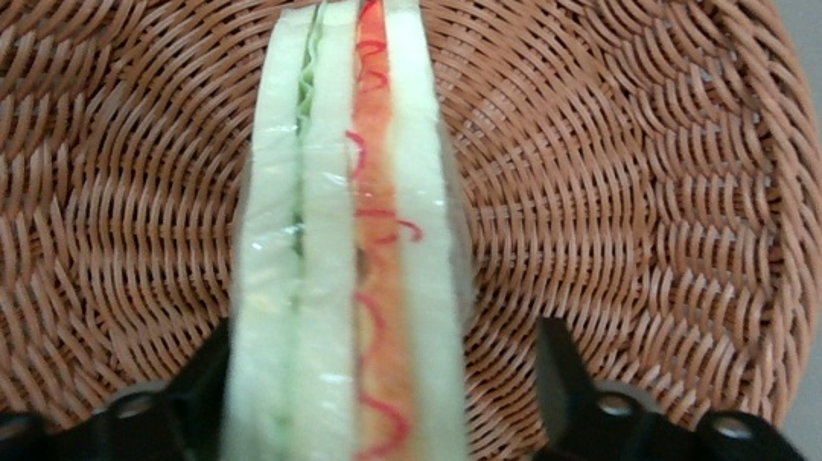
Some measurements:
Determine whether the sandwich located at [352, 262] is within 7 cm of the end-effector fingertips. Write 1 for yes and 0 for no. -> 1
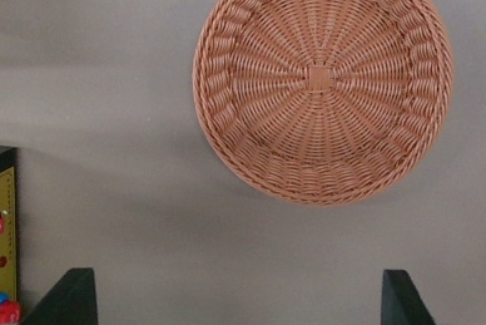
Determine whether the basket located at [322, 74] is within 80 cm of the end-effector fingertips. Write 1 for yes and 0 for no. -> 1
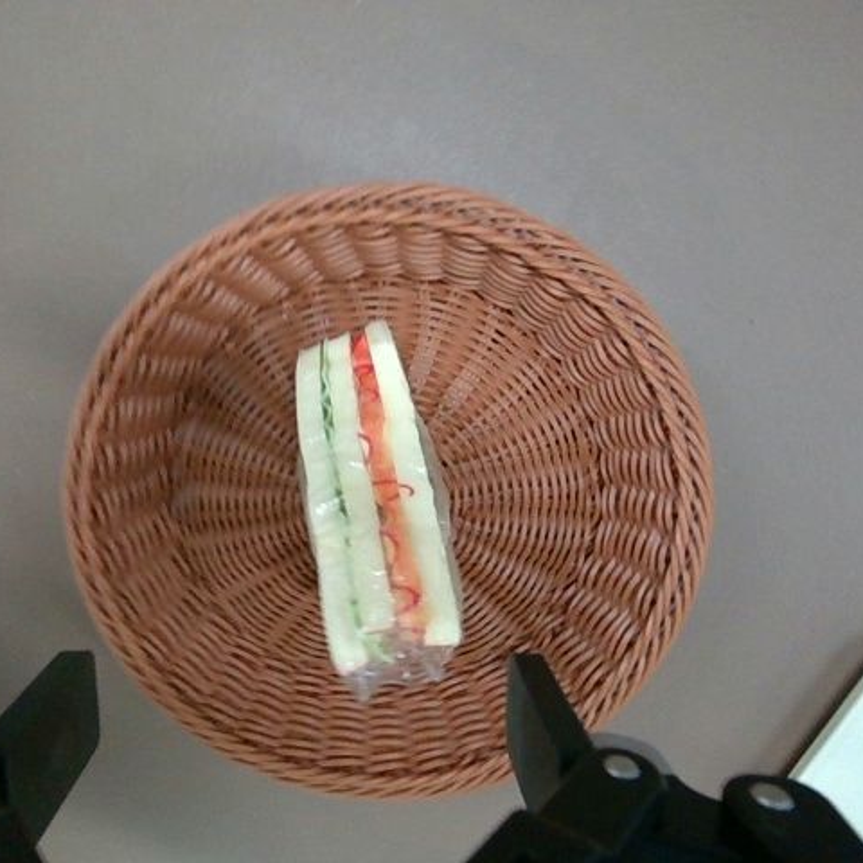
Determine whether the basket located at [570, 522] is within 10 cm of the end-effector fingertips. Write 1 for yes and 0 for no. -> 0
